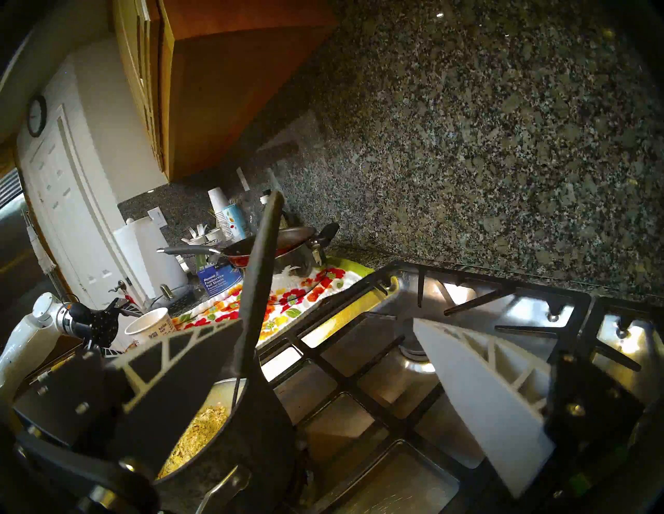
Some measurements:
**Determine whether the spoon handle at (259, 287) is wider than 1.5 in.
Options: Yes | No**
No

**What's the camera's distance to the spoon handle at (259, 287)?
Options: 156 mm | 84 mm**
156 mm

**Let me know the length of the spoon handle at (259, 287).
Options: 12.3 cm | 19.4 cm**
12.3 cm

